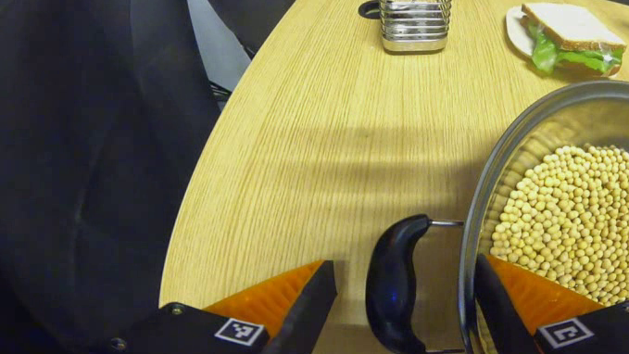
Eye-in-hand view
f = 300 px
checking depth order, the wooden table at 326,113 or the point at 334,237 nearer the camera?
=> the point at 334,237
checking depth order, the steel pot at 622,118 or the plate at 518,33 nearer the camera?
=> the steel pot
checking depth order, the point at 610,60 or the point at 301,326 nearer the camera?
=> the point at 301,326
